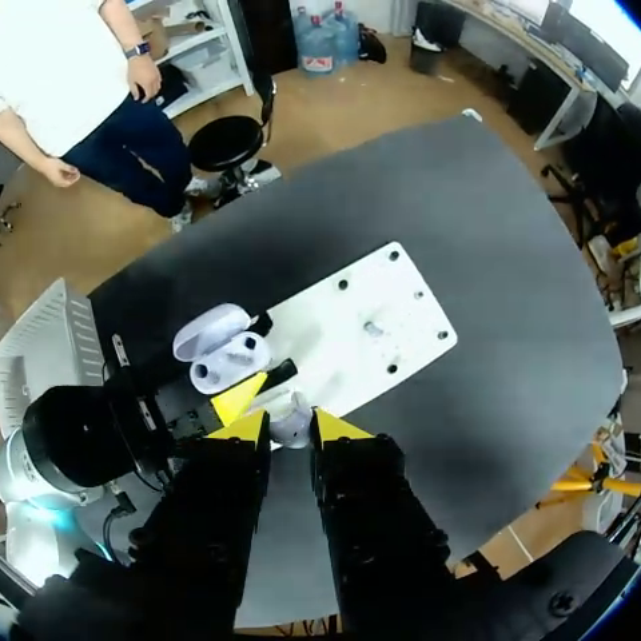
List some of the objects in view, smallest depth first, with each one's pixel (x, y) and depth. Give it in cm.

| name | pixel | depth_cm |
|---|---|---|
| white plate with holes | [357, 334] | 34.1 |
| black office chair | [229, 146] | 94.6 |
| white shelf | [192, 98] | 133.3 |

